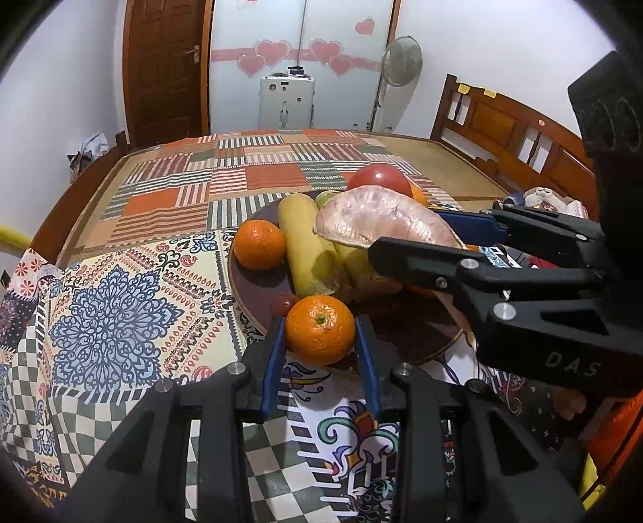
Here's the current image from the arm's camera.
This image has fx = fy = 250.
From the camera's viewpoint, the closer of the striped patchwork mat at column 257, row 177 and the small orange is the small orange.
The small orange is approximately 3 cm in width.
Of the white fan and the bright patterned cloth, the lower depth value goes to the bright patterned cloth.
